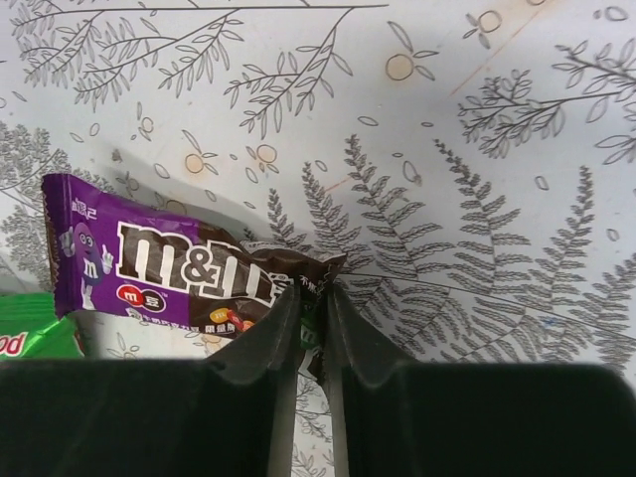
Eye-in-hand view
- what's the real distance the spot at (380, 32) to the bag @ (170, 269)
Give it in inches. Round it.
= 4
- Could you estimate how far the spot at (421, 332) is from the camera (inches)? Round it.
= 6
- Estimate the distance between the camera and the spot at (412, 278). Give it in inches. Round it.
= 6
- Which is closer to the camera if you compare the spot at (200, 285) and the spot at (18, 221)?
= spot at (200, 285)
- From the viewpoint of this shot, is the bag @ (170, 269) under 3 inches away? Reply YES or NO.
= NO
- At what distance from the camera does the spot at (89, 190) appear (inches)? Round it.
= 6
